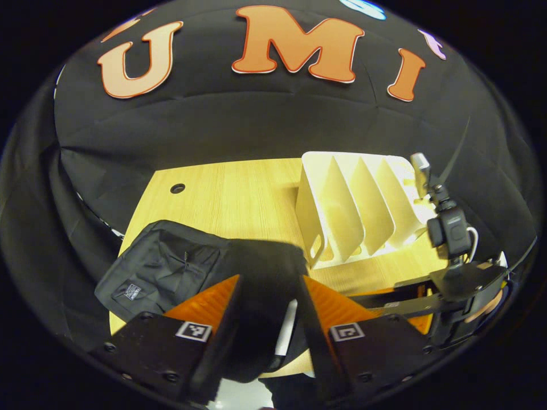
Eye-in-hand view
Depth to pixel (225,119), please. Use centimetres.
Estimated at 52.4 centimeters.
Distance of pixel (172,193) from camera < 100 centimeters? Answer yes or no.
yes
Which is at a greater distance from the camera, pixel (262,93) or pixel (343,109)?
It would be pixel (343,109).
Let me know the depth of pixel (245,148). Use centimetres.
Around 65.9 centimeters.
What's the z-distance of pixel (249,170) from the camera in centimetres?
It's roughly 67.9 centimeters from the lens.
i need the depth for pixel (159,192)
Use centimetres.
It's roughly 58.7 centimeters from the lens.
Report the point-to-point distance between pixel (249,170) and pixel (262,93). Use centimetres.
~32.8 centimeters
